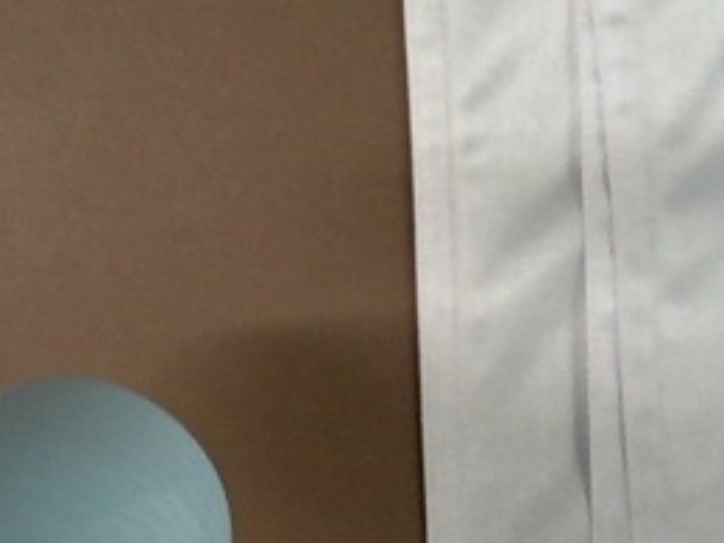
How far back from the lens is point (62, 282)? 28.9 centimeters
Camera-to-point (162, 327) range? 29.1 centimeters
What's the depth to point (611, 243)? 29.0 centimeters
